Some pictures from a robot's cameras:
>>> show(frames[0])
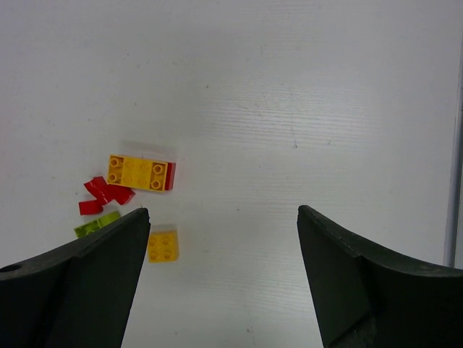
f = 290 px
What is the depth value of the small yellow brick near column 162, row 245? About 0.32 metres.
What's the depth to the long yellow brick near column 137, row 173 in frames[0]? About 0.30 metres.
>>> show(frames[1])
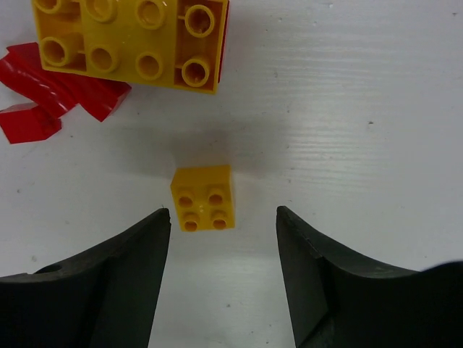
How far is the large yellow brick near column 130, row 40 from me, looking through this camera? About 0.10 metres.
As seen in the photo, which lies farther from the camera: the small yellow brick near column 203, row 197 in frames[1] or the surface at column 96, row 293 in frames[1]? The small yellow brick near column 203, row 197 in frames[1].
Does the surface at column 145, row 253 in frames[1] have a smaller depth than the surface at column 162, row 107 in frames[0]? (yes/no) Yes.
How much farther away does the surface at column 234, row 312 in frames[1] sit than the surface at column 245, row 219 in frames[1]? About 0.05 metres.
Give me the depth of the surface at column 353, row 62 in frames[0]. About 0.32 metres.
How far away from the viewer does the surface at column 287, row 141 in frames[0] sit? About 0.33 metres.
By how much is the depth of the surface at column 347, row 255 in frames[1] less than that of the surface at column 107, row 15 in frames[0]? 0.25 metres.
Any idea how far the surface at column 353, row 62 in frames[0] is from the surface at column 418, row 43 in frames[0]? About 0.07 metres.
